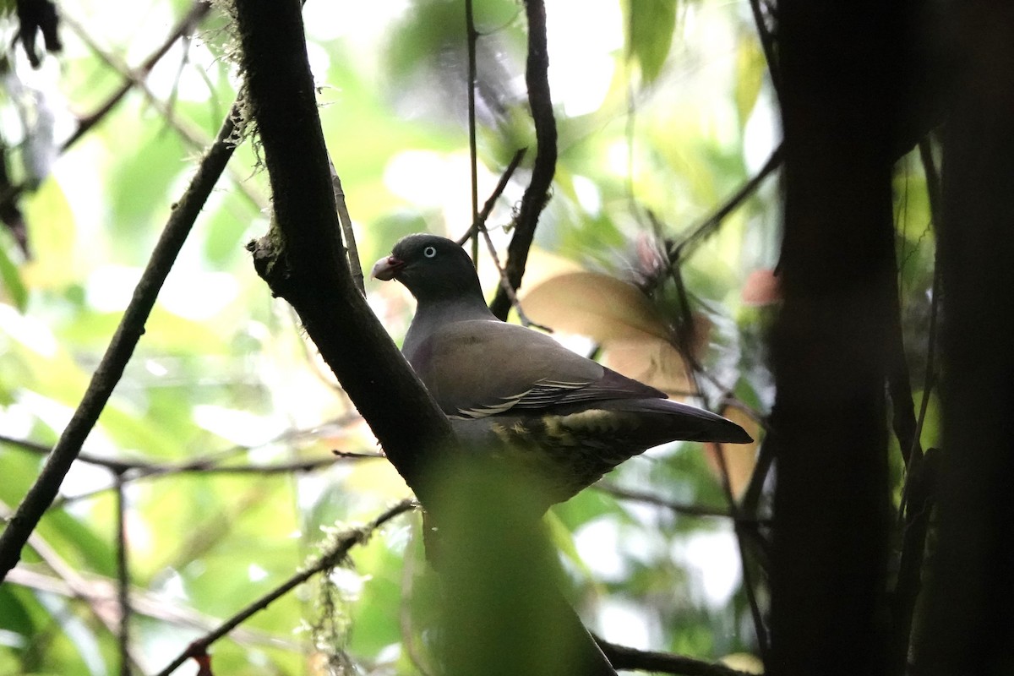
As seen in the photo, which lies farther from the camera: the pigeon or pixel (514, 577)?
The pigeon.
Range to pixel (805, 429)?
630 millimeters.
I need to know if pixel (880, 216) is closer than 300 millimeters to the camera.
No.
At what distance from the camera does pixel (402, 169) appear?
1721 millimeters.
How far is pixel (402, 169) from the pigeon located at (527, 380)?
583 millimeters.
